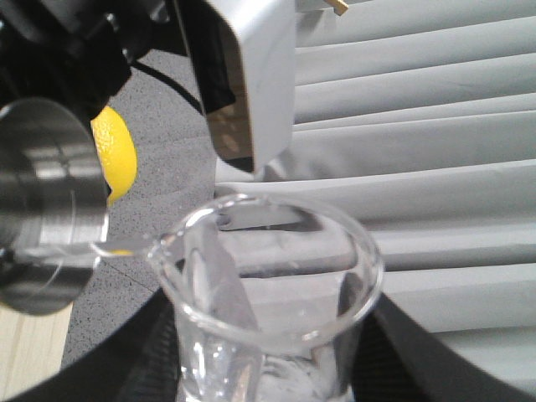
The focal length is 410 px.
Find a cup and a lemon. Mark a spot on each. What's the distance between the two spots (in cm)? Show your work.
Cup: at (270, 278), depth ≈ 13.0 cm
Lemon: at (115, 150), depth ≈ 30.6 cm
Gap across the image ≈ 12.9 cm
Depth gap = 30.6 - 13.0 = 17.6 cm
Distance = sqrt(gap across the image^2 + depth gap^2) = sqrt(12.9^2 + 17.6^2) = 21.8 cm
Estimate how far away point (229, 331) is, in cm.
8.1
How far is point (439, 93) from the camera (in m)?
0.76
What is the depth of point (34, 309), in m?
0.10
